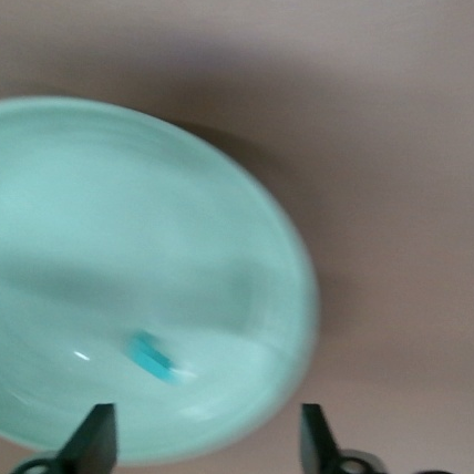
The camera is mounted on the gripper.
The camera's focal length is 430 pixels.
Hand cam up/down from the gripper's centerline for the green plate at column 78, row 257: up
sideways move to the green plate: left: 7 centimetres
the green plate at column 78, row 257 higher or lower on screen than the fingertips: higher
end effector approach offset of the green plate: 5 centimetres
